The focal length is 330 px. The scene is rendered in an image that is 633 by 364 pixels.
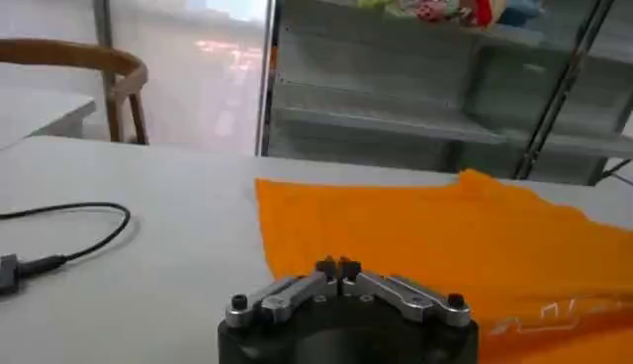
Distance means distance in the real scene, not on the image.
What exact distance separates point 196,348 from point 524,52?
4.700 ft

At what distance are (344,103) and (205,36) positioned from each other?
72.0cm

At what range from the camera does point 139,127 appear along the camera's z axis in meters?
1.226

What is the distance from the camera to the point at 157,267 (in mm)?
286

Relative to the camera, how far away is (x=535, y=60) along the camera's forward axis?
1154 mm

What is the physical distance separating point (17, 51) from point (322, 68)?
1.108m

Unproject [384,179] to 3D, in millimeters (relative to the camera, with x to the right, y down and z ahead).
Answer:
(109, -11, 537)

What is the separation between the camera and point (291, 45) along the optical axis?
1.305 metres

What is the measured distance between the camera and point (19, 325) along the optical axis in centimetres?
21.9

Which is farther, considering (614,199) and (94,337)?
(614,199)

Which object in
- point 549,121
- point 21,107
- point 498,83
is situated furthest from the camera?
point 498,83

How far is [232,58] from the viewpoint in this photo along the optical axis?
58.53 inches

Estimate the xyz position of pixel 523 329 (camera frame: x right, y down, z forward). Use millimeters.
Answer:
(178, 124, 280)

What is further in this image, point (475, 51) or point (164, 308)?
point (475, 51)

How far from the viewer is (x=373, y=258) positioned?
0.347 m

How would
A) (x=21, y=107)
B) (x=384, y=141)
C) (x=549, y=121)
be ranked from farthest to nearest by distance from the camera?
(x=384, y=141) → (x=549, y=121) → (x=21, y=107)

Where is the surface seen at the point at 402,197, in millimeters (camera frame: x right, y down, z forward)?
(126, 17, 488)

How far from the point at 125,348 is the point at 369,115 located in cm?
106.3

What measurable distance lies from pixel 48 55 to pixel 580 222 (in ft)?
5.492

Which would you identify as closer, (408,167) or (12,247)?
(12,247)

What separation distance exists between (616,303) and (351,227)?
28.5cm

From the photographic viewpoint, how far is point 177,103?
1.561 metres

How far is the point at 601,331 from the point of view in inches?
11.95
